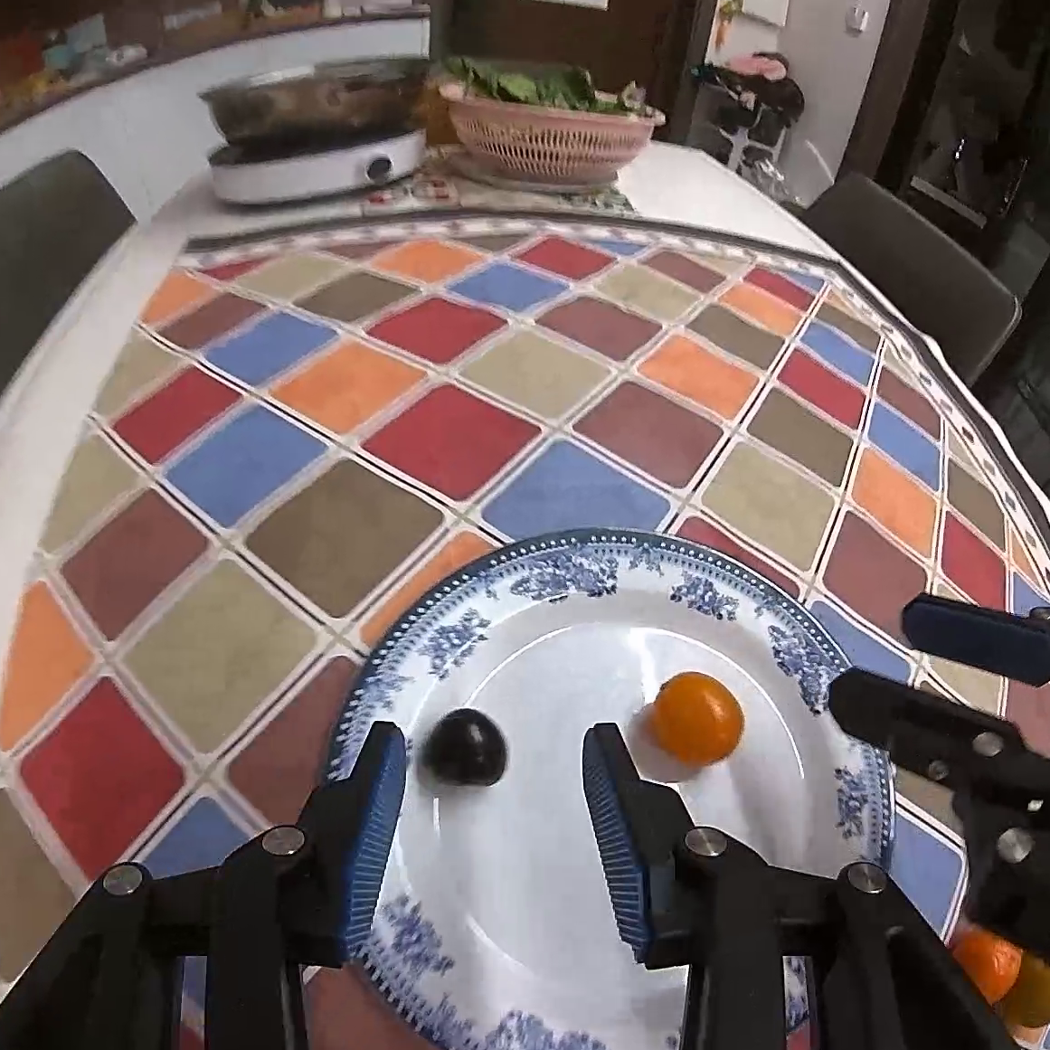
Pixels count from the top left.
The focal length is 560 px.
the white induction cooker distance from lens (millimetres):
402
the dark round fruit seen at [467, 748] width estimate (millimetres):
28
farther item, the pink basket vs the orange round fruit seen at [697, 718]:
pink basket
